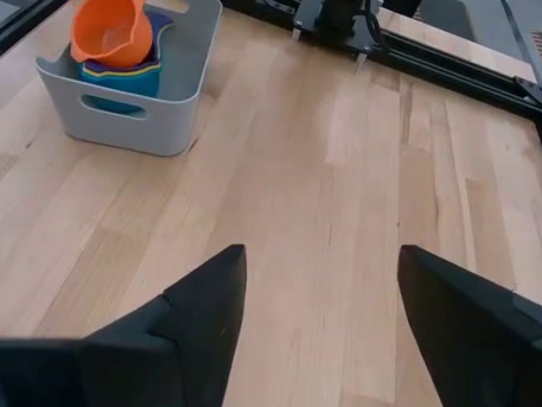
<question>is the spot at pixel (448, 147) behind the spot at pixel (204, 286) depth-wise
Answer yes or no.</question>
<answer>Yes</answer>
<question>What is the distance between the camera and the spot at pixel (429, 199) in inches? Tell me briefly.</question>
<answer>Approximately 17.2 in.</answer>
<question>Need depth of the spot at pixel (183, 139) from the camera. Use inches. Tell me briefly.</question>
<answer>Approximately 14.7 in.</answer>
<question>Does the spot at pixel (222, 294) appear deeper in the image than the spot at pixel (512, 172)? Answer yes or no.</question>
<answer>No</answer>
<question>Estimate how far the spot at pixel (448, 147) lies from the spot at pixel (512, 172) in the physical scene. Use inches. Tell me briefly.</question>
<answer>approx 3.8 in</answer>
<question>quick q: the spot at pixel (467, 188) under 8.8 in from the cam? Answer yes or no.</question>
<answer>No</answer>
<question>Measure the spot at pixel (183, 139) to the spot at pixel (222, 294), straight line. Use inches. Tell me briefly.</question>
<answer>Estimated: 12.2 in.</answer>
